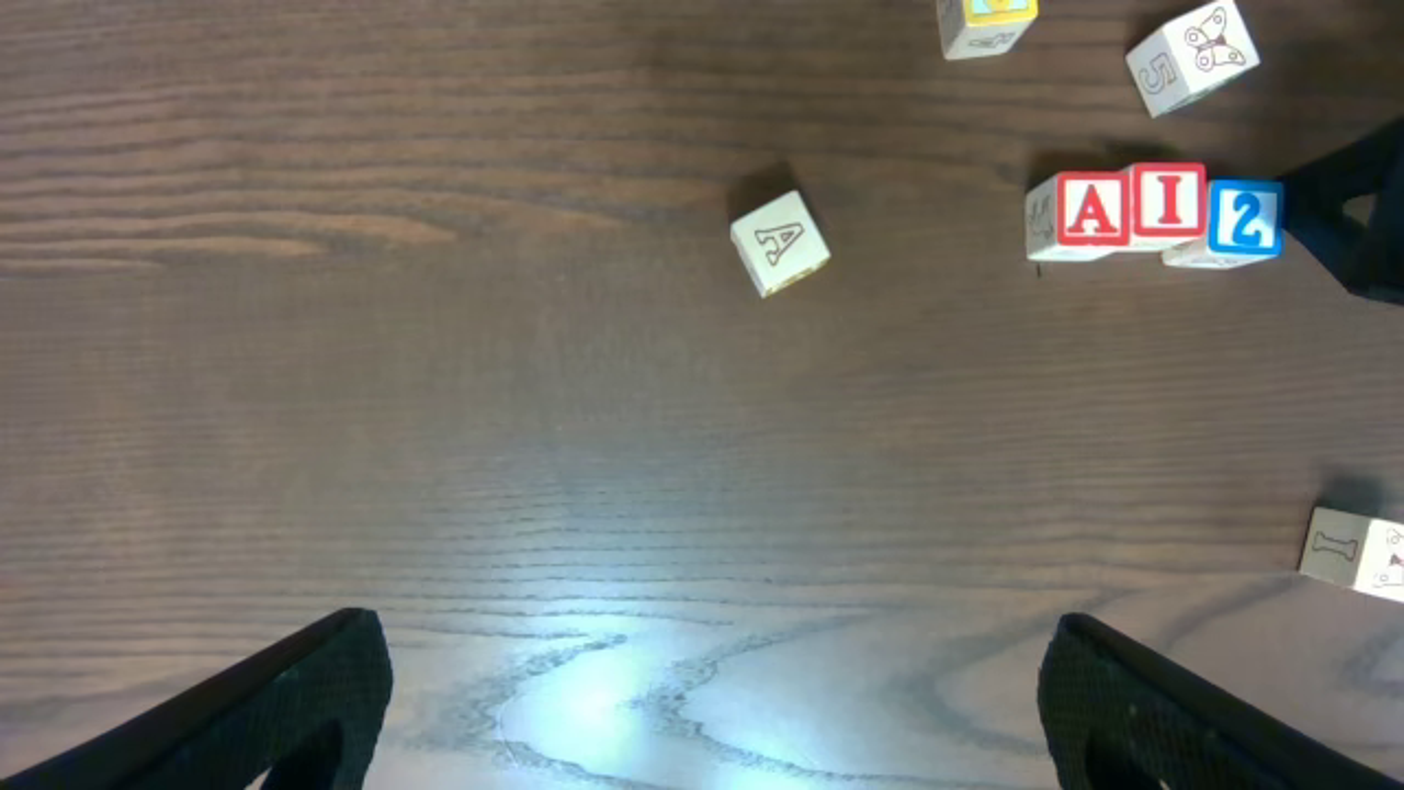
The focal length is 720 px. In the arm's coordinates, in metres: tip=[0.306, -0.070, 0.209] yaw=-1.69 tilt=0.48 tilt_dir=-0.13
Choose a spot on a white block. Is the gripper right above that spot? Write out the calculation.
White block: pixel (1352, 551)
Going straight down, the gripper lands at: (701, 482)
Offset right in the picture ≈ 0.265 m
Offset up in the picture ≈ -0.023 m
Picture right, in the arm's axes = (cos(yaw), sin(yaw)) = (cos(-1.69), sin(-1.69)) = (-0.119, -0.993)
Picture up, in the arm's axes = (-sin(yaw), cos(yaw)) = (0.993, -0.119)
Move = offset right × picture right + offset up × picture up = 0.265 × (-0.119, -0.993) + (-0.023) × (0.993, -0.119) = (-0.054, -0.260) m
New position = tip + move = (0.306, -0.070) + (-0.054, -0.260) = (0.252, -0.330) m
Length of the move = √((-0.054)² + (-0.260)²) = 0.266 m
Lined up (within 0.02 m)? 0.266 ≥ 0.02, so no
